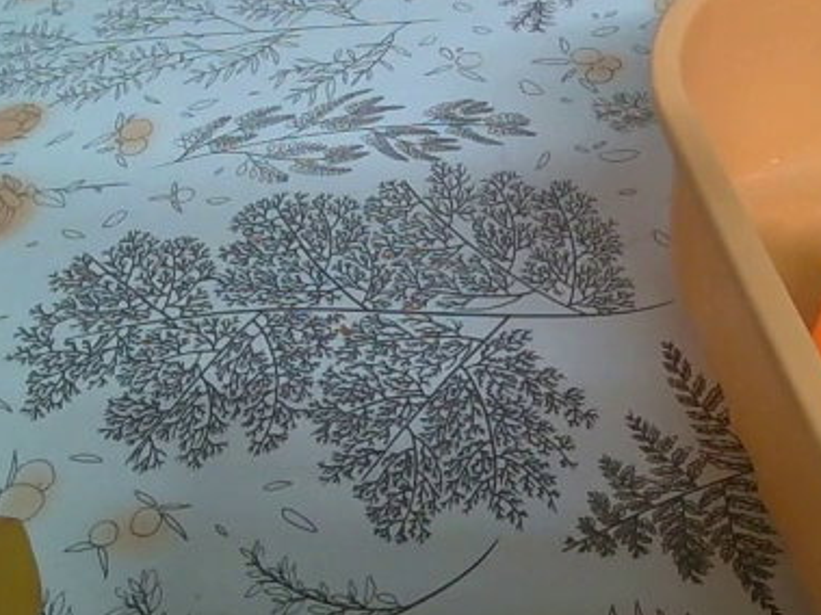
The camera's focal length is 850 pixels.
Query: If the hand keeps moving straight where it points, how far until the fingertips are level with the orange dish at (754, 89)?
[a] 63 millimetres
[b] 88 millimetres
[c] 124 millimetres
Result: c
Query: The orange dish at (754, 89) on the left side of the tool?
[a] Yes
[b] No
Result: b
